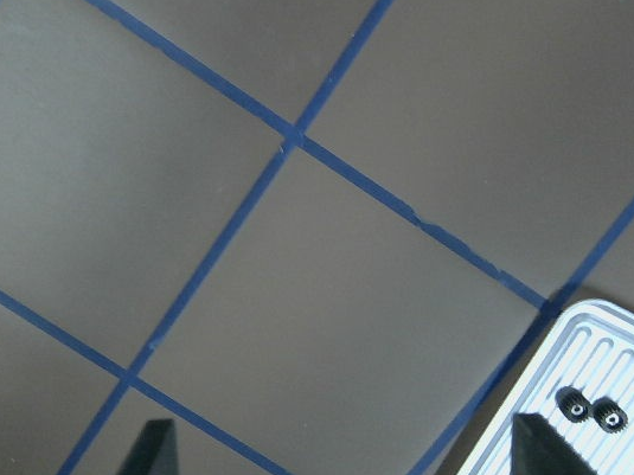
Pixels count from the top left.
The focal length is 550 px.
camera to the spot at pixel x=114, y=70 distance pls
Report lengths in inches. About 14.8 inches
how far is it the ribbed metal tray at pixel x=629, y=355 to the spot at pixel x=6, y=169
Report lengths in inches. About 18.4 inches
